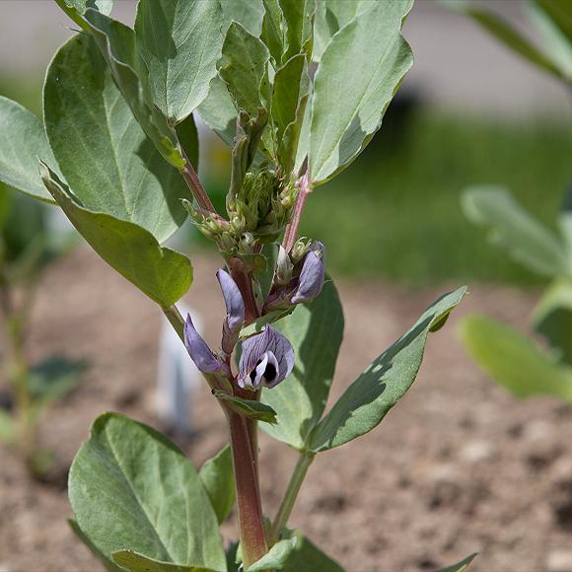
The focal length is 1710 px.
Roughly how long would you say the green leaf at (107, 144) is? Around 69 mm
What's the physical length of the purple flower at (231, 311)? Around 25 mm
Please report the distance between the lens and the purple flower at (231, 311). Around 523 mm
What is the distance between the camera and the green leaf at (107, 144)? Around 554 mm
